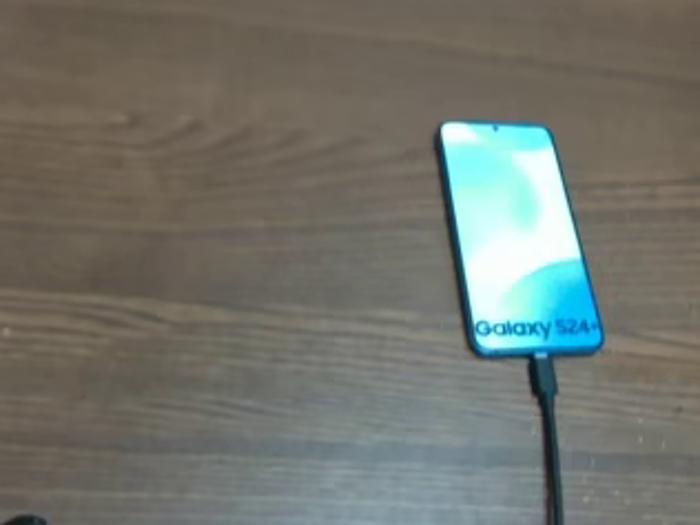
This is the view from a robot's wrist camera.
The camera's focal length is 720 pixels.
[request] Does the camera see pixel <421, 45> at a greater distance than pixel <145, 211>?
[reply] Yes.
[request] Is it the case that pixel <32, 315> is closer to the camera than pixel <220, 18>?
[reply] Yes.
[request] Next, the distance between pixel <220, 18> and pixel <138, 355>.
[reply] 9.6 in.
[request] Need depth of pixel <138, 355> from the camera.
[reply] 14.0 in.
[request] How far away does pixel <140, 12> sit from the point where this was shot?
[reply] 18.8 in.
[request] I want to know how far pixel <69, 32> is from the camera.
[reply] 18.2 in.
